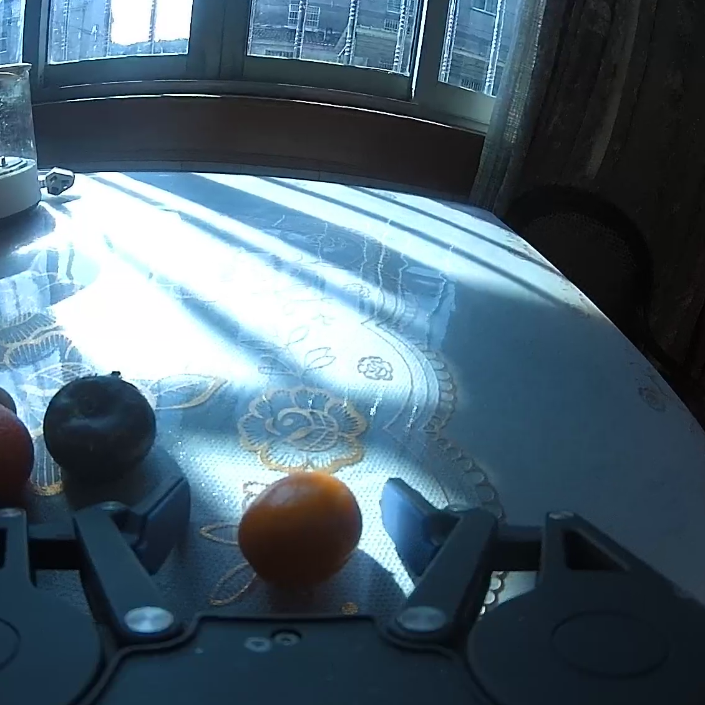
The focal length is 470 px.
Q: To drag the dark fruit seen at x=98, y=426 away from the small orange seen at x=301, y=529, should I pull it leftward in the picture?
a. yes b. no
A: a
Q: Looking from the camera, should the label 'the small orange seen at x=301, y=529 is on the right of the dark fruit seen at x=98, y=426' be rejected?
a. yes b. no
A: b
